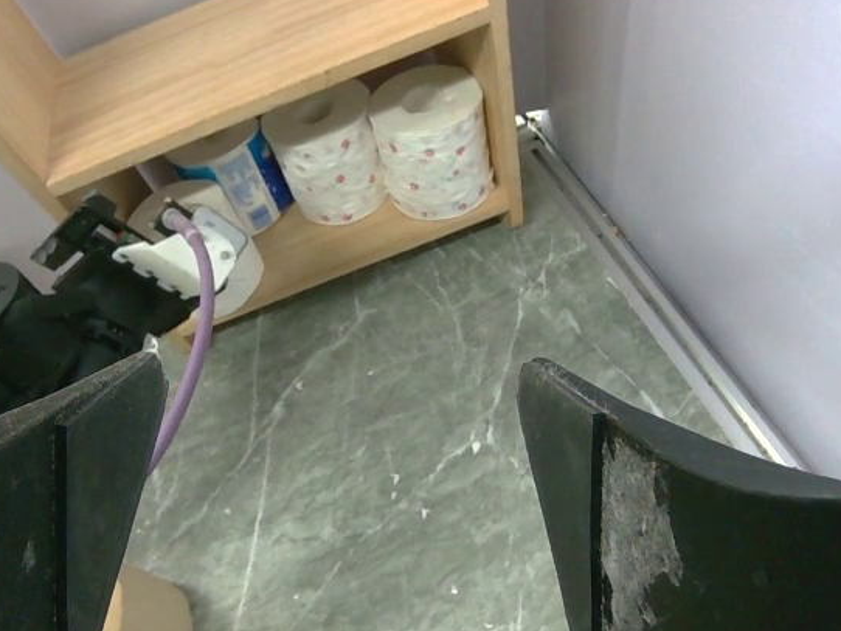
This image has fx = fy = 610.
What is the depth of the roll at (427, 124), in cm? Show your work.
Actual span ≈ 15.0 cm
Edges: (420, 68), (441, 218)
Span in the image = √((441 - 420)² + (218 - 68)²) = 151 px
Distance from the camera = focal length · actual span / span in the image = 610 · 15.0 / 151 = 60.6 cm
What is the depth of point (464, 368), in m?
0.601
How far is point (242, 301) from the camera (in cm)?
63.8
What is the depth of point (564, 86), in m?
0.707
